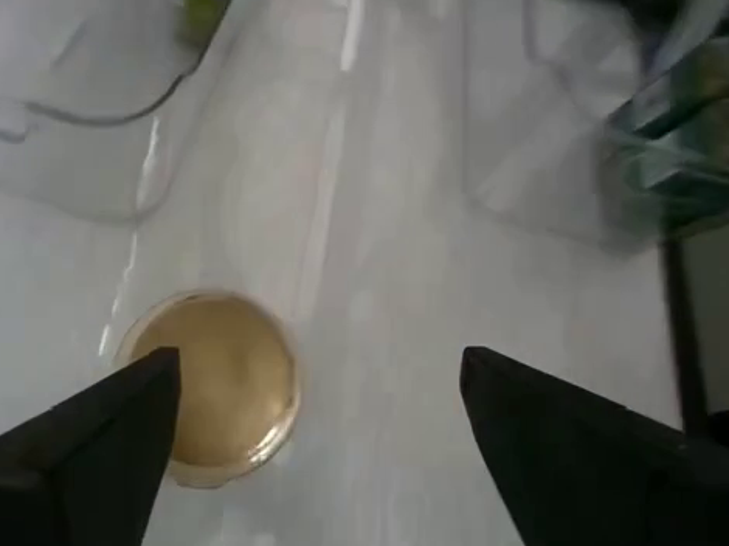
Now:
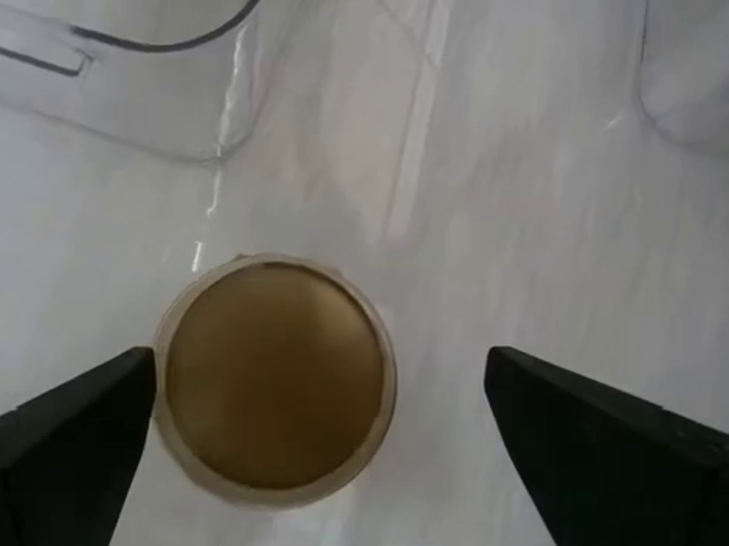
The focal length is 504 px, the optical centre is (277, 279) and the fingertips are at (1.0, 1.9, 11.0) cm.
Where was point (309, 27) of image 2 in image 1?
[216, 119]
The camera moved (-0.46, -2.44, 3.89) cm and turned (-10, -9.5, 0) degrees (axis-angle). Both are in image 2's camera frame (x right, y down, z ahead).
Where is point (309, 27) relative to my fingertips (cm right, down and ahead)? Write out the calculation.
In image 1: (216, 119)
Lens distortion: small, but there's too little parallax to triangulate reliably
Depth by eye ~ 25.4 cm
Right of the camera = (x - centre x) * depth / focal length = (309 - 277) * 25.4 / 504 = 1.6 cm
Down from the camera = (y - centre y) * depth / focal length = (27 - 279) * 25.4 / 504 = -12.7 cm
Offset = (right, down, depth) - fingertips = (1.6, -12.7, 25.4) - (1.0, 1.9, 11.0) = (0.6, -14.6, 14.4) cm
Would closing now pinch that exact spot? no
